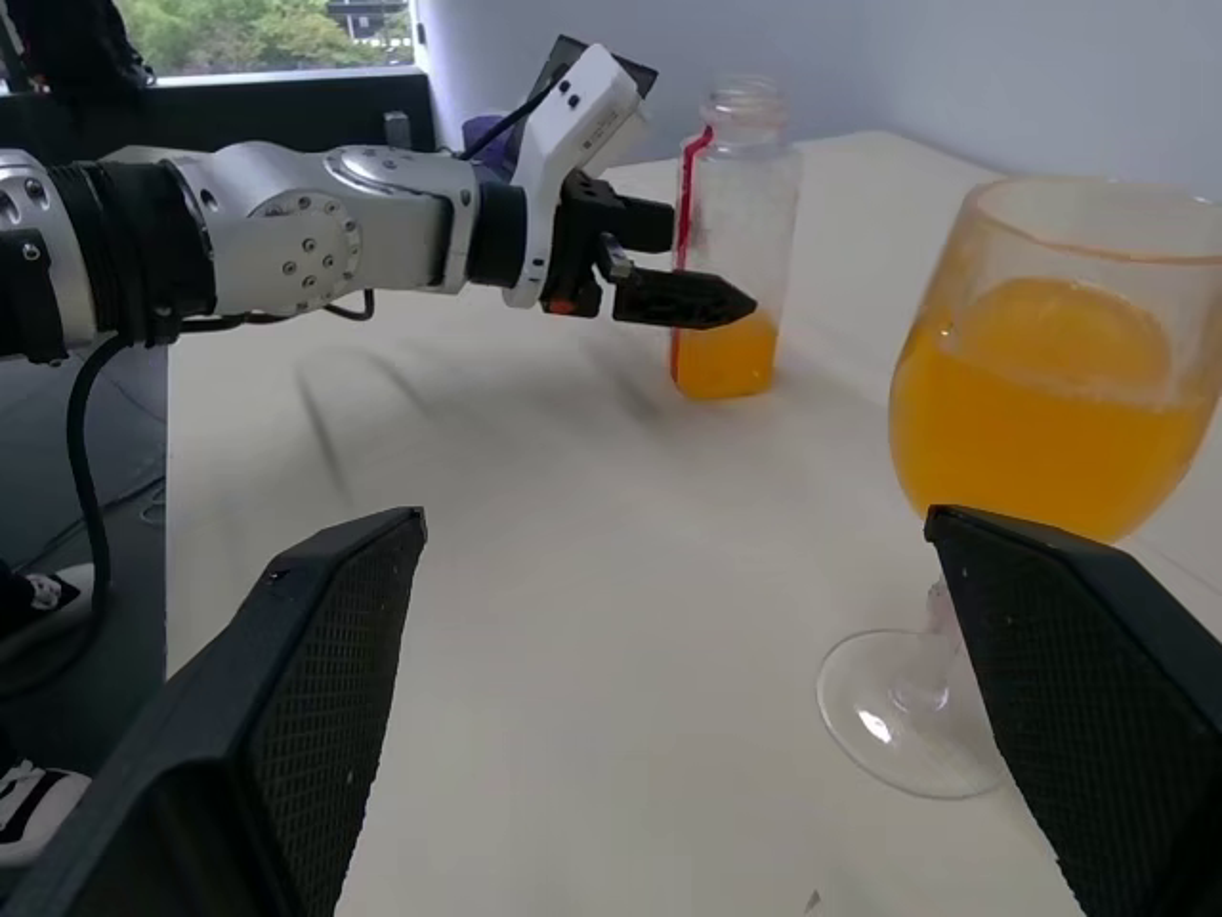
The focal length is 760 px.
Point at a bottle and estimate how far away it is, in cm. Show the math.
Pixel: (739, 172)
Edge pixels: (721, 398), (748, 76)
Apparent size = sqrt((748 - 721)^2 + (398 - 76)^2) = 323 px
Real size ≈ 15.9 cm
Depth = focal length * real size / apparent size = 760 * 15.9 / 323 = 37.4 cm
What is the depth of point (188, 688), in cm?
6.1
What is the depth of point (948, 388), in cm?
18.2
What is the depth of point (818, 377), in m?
0.439
